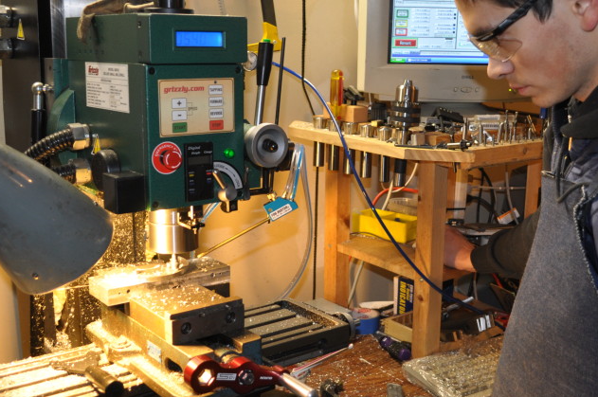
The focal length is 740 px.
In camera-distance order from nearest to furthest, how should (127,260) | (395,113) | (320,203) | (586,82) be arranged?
(586,82) → (127,260) → (395,113) → (320,203)

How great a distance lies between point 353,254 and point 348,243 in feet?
0.16

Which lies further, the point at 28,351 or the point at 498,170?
the point at 498,170

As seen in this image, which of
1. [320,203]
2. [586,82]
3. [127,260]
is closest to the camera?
[586,82]

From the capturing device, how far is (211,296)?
3.89 ft

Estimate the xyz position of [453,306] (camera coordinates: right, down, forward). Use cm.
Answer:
(40, 28, 190)

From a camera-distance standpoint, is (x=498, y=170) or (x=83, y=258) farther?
(x=498, y=170)

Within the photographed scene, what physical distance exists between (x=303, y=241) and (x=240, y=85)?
104 centimetres

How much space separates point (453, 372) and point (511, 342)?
45 centimetres

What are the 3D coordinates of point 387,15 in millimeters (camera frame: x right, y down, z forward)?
(221, -459, 1837)

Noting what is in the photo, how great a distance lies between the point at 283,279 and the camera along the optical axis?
6.92ft

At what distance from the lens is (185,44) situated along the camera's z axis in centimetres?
107

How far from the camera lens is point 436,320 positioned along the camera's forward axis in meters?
1.68

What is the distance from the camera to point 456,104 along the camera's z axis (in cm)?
209

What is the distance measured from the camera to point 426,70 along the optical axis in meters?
1.88

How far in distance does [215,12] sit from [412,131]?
0.60 meters

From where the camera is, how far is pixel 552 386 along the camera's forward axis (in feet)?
3.41

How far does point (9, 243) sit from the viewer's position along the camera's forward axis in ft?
3.16

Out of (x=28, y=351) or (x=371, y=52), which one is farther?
(x=371, y=52)

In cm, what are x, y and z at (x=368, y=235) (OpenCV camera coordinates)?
(18, 10, 194)

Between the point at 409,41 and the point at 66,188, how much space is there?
1.11 meters

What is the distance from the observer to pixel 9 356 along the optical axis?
1.72 meters

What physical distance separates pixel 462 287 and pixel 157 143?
1334mm
